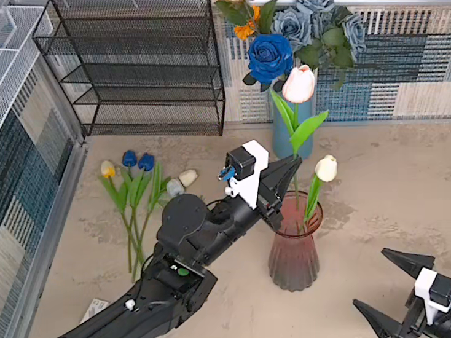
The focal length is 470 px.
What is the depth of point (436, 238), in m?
1.02
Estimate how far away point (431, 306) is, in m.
0.64
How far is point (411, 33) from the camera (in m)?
1.08
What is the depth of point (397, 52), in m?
1.13
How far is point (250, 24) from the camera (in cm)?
94.7
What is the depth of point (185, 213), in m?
0.57
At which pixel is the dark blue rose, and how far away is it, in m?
(271, 56), 0.717 m
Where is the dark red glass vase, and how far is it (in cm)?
(293, 264), 99.9 cm
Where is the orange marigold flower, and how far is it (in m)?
(246, 32), 0.960 m
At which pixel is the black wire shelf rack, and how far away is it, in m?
(126, 66), 1.128 m
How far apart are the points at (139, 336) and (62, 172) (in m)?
0.79
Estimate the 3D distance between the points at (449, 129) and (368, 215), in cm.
37.3
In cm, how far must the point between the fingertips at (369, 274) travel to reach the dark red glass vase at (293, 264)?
29.7
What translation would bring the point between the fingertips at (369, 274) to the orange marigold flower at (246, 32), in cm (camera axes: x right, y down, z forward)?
-21.2, -44.6, 23.2
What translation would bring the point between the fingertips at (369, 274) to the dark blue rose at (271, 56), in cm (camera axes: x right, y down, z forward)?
-15.3, -33.8, -1.0
